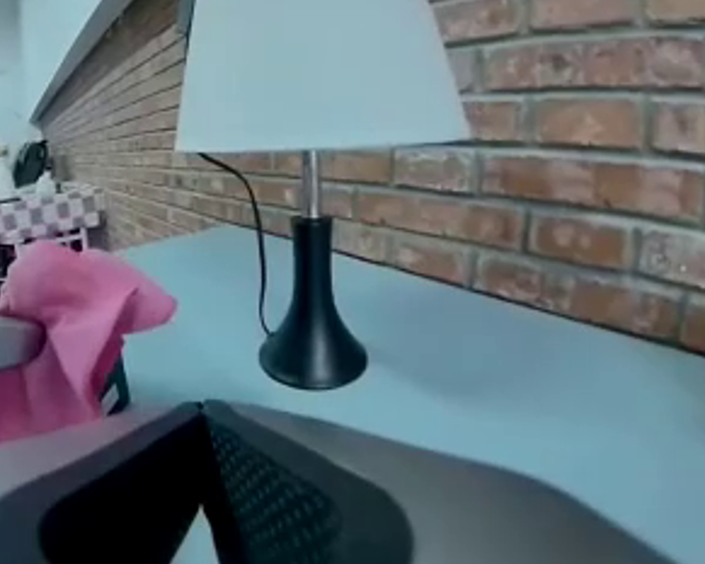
depth to the spot at [413, 61]: 18 centimetres.
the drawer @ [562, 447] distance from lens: Drawer not visible.
3D distance between the spot at [95, 187] and the spot at [139, 240]: 62 centimetres.
